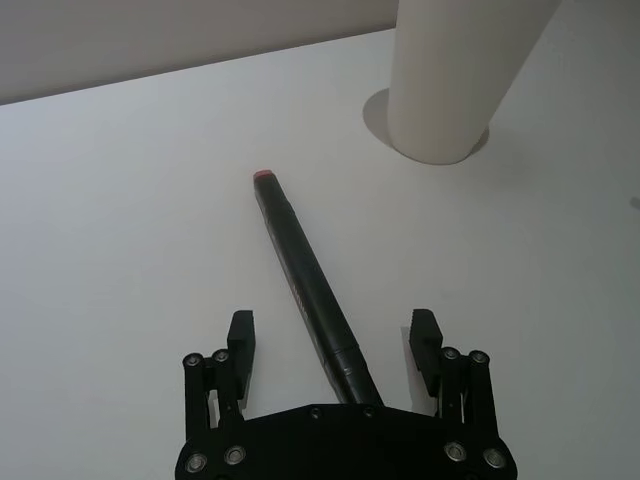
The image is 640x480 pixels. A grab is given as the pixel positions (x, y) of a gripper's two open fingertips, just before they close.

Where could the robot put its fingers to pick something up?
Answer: [[264, 283], [336, 262]]

